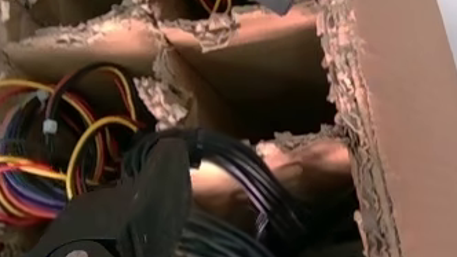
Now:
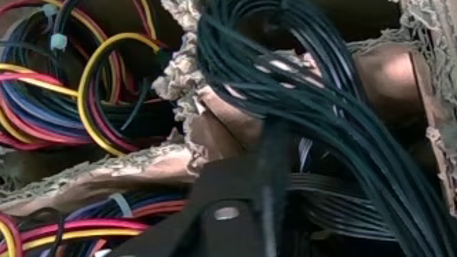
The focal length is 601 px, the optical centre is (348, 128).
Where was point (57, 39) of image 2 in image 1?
[48, 124]
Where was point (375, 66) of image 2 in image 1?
[315, 156]
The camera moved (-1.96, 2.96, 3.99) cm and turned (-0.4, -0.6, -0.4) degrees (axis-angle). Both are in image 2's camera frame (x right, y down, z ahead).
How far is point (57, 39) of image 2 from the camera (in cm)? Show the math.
Match in image 1: (48, 124)
Lens distortion: small
Without the rotation = (48, 124) rotated by (0.4, 0.6, 0.4) degrees = (56, 118)
Shift in y = 118 - 39 = 79 px
Pixels from centre = 118 - 128 = -10 px
Depth = (focal length × move down - pixels from centre × move ahead) / shift = (601 × 2.96 - (-10) × 3.99) / 79 = (1778.96 - (-39.9)) / 79 = 1818.86 / 79 = 23.0 cm
